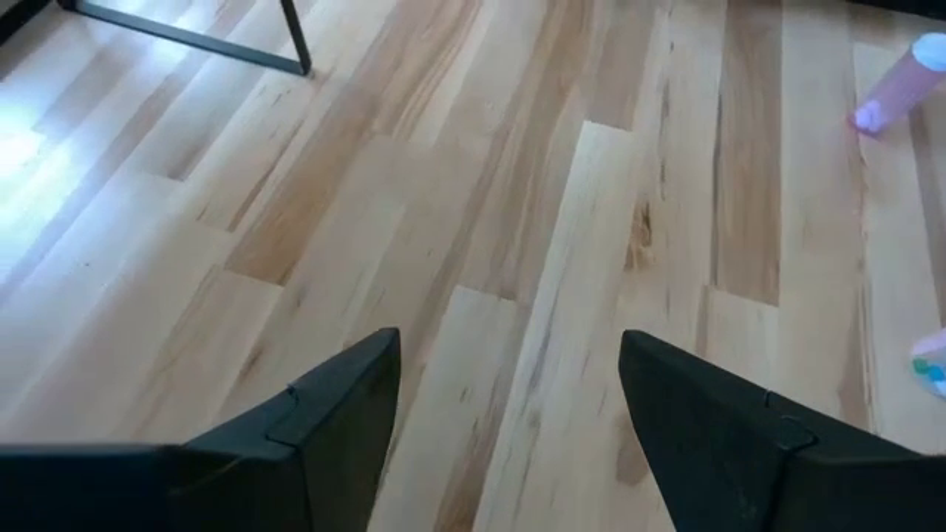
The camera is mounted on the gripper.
To line the gripper up with the pink bottle located at (914, 76) in its own frame, it must move 0.07 meters up.
From where the picture was taken, the pink bottle located at (914, 76) is about 0.29 meters away.
The side-to-side move that centers the gripper on the pink bottle located at (914, 76) is 0.26 meters right.
